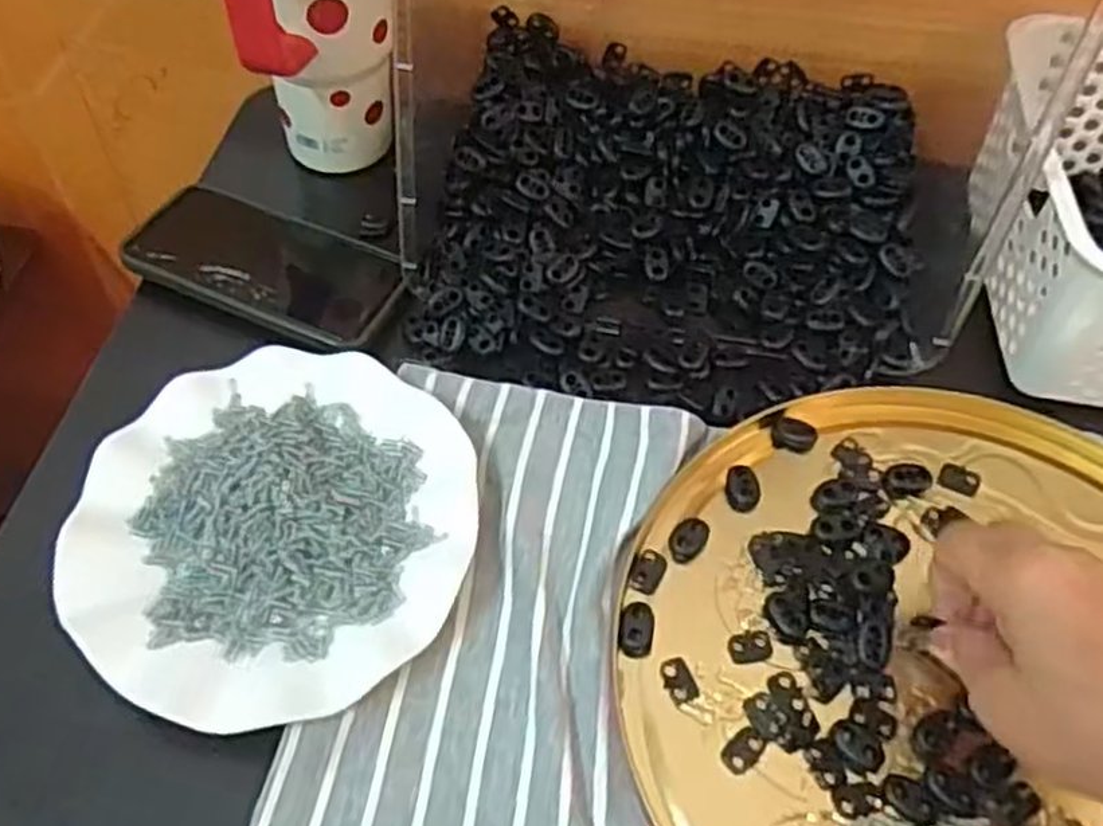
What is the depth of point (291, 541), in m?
0.43
